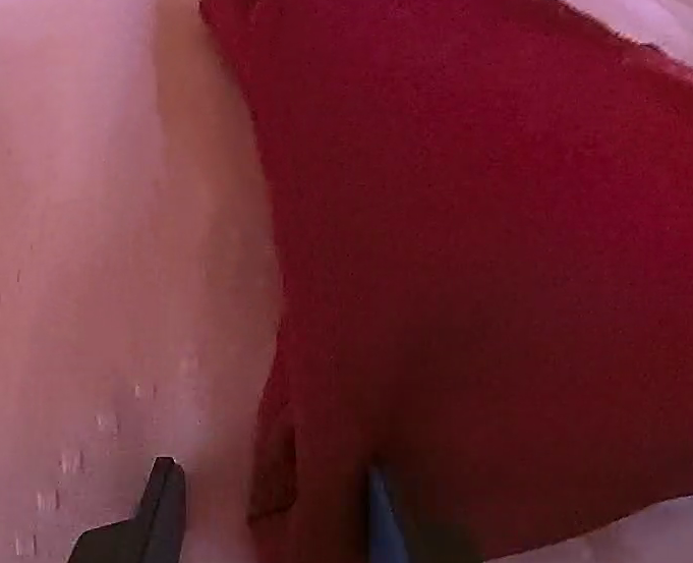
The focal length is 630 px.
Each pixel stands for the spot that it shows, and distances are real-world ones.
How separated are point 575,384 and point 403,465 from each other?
5.0 centimetres

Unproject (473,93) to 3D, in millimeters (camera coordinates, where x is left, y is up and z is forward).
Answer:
(-39, 57, 182)

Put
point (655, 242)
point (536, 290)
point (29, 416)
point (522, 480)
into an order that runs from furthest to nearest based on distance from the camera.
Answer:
point (655, 242) → point (536, 290) → point (522, 480) → point (29, 416)

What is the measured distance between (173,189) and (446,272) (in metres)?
0.069

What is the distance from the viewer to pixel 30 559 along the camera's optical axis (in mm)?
89

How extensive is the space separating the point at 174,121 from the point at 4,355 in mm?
85

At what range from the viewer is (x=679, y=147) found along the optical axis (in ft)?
0.671

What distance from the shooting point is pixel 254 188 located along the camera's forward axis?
0.160 meters

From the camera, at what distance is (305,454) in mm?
111

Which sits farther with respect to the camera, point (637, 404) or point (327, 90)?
point (327, 90)

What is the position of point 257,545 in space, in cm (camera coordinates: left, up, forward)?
(1.6, -4.9, 10.8)

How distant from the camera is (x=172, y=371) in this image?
121mm

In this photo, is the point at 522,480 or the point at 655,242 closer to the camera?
the point at 522,480

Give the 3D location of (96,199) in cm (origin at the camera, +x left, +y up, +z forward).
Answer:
(5.9, 2.0, 14.1)

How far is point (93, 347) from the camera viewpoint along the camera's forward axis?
0.118 meters

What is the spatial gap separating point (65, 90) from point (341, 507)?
13.8 centimetres

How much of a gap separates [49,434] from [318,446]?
0.050 m

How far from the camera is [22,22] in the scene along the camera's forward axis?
18.0 cm

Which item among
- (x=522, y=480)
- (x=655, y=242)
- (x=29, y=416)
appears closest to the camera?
(x=29, y=416)

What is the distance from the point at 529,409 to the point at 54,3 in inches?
7.99

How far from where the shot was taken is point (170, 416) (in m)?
0.115

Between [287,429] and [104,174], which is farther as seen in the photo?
[104,174]

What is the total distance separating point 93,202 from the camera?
0.140 meters
